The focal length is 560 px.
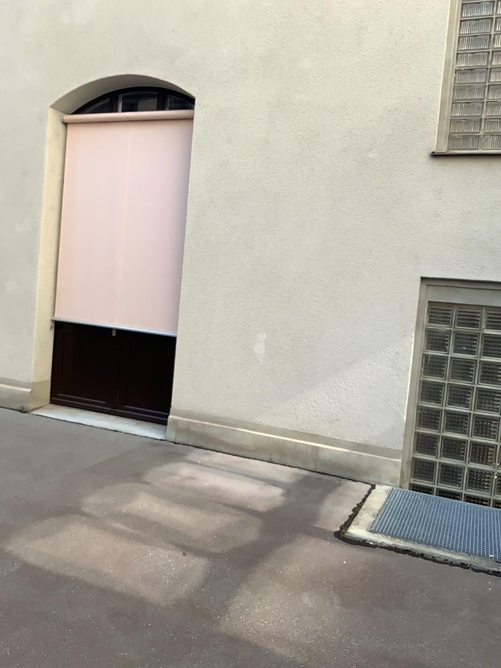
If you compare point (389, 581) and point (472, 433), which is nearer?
point (389, 581)

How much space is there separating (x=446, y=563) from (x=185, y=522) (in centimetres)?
153

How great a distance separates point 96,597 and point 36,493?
4.43 feet

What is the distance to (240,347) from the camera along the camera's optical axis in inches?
195

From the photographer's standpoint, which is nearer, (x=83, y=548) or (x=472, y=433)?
(x=83, y=548)

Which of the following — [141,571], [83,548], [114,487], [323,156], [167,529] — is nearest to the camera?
[141,571]

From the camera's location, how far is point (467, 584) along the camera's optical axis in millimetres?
2932

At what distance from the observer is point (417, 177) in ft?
14.3

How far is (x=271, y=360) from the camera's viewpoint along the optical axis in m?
4.84

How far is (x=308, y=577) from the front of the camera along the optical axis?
2889mm

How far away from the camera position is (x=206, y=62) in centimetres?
497

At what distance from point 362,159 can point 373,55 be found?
0.82 meters

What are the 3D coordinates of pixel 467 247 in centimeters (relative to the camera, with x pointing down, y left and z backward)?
(-64, -163, -423)

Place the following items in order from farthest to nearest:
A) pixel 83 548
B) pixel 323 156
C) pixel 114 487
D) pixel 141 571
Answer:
pixel 323 156 → pixel 114 487 → pixel 83 548 → pixel 141 571

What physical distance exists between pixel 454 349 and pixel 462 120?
175 centimetres

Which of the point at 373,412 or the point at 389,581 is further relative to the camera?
the point at 373,412

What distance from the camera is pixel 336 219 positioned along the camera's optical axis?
4.60 metres

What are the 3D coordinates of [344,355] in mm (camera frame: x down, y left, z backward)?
(187, -762, -4598)

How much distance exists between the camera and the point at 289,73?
4.72m

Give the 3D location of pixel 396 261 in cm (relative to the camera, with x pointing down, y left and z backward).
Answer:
(-56, -115, -443)

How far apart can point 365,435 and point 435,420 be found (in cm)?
56

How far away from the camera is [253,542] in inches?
127

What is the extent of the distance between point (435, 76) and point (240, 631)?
403 centimetres
